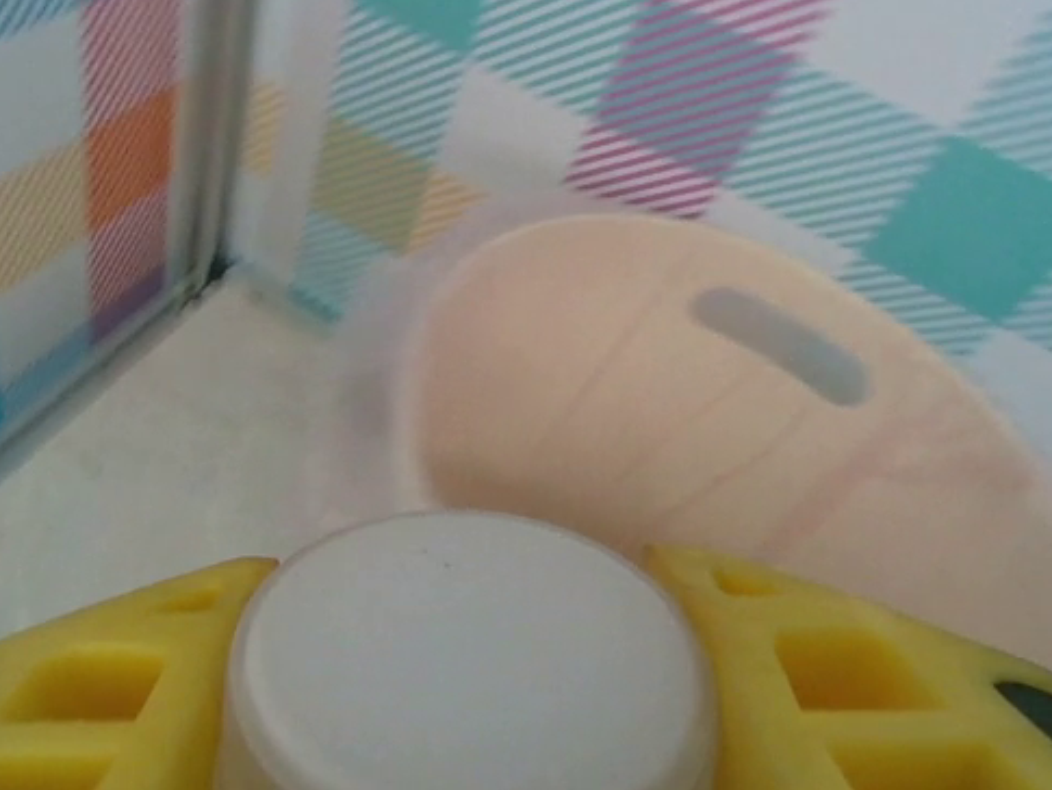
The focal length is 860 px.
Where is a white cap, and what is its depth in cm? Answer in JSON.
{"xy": [445, 654], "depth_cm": 6.6}
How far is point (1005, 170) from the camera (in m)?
0.437
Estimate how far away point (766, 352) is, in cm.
41.7
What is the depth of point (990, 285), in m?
0.472
